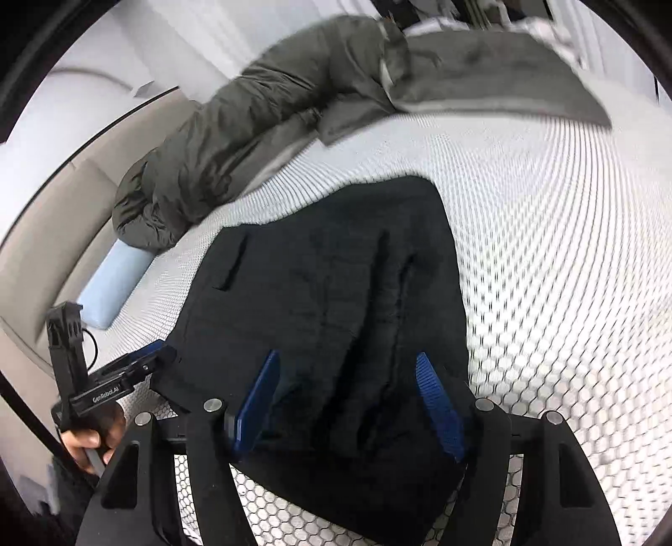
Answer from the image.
Input: Is the camera closer to the surface at <278, 85> than to the surface at <129, 376>? True or false?
Output: False.
Input: I need to know which is nearer the camera, the surface at <159, 458> or the surface at <292, 259>.
Output: The surface at <159, 458>, by the look of it.
Input: Please determine how far apart the surface at <249, 262> and the surface at <159, 458> are. Round it.
Output: My estimate is 8 inches.
